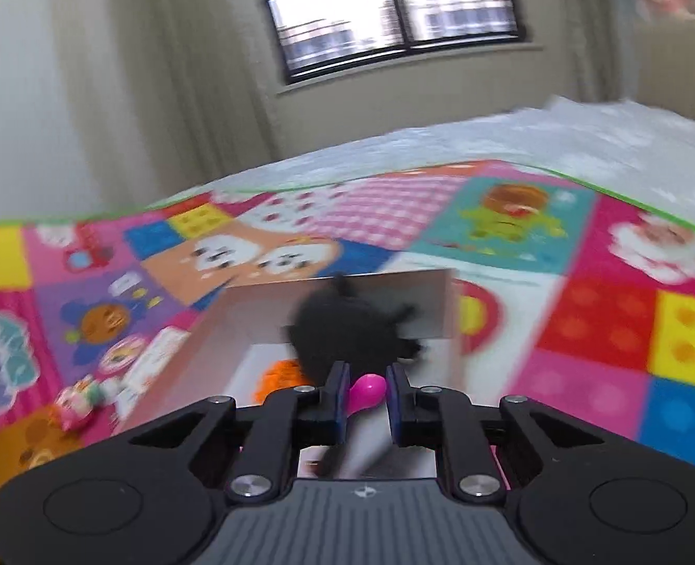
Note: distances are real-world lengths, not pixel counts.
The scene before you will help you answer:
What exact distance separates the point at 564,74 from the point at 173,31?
2095mm

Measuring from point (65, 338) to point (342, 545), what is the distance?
0.536m

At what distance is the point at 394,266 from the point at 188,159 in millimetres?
1813

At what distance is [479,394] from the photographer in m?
0.240

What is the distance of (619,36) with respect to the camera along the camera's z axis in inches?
51.12

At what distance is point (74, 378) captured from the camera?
37.5cm

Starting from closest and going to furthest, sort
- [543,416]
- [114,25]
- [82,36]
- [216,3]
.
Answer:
1. [543,416]
2. [82,36]
3. [114,25]
4. [216,3]

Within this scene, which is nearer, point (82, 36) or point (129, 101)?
point (82, 36)

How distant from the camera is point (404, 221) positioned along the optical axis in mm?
493

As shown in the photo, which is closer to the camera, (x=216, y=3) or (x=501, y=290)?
(x=501, y=290)

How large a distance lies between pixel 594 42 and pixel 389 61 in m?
1.109

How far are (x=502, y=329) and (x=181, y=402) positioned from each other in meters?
0.245

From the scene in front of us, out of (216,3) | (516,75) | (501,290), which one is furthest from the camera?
(516,75)

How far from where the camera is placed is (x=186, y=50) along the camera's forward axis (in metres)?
1.601

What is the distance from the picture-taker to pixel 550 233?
1.241 feet

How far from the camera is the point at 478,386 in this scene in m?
0.247

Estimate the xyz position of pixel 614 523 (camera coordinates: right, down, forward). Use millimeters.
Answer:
(38, 35, 38)

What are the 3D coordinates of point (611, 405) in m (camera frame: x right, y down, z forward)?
(0.163, 0.077, 0.191)

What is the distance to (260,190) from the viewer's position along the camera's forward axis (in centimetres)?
76.1

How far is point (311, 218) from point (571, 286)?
40.6cm

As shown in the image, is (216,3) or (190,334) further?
(216,3)

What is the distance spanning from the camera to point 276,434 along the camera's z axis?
74 millimetres

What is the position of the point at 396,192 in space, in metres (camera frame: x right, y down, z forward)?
(0.073, -0.135, 0.566)
